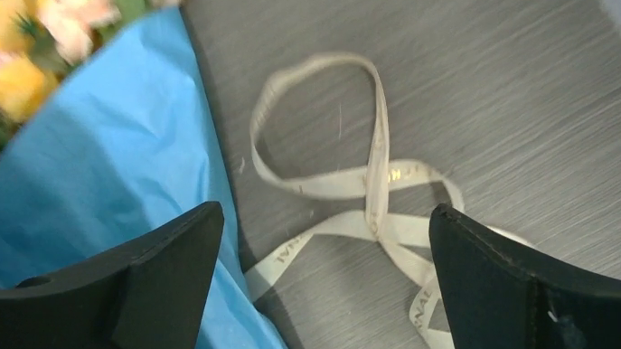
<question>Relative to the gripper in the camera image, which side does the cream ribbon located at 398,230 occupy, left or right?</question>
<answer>right</answer>
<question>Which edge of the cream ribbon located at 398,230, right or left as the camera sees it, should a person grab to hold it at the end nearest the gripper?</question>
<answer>left</answer>
